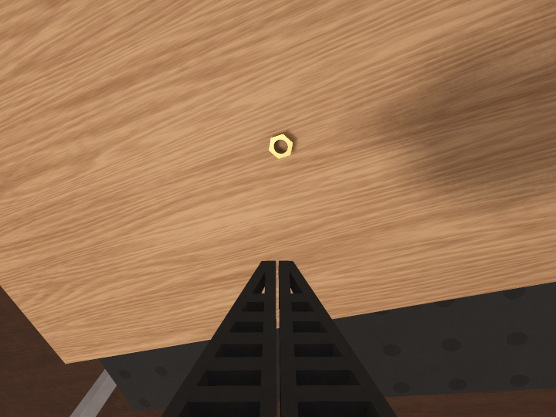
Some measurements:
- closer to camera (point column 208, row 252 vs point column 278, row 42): Point column 278, row 42
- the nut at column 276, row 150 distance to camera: 241 millimeters
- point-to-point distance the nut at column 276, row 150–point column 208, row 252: 118 millimeters
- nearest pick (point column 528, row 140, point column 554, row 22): Point column 554, row 22
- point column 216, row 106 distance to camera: 241 millimeters
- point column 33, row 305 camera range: 372 millimeters
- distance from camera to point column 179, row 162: 265 millimeters
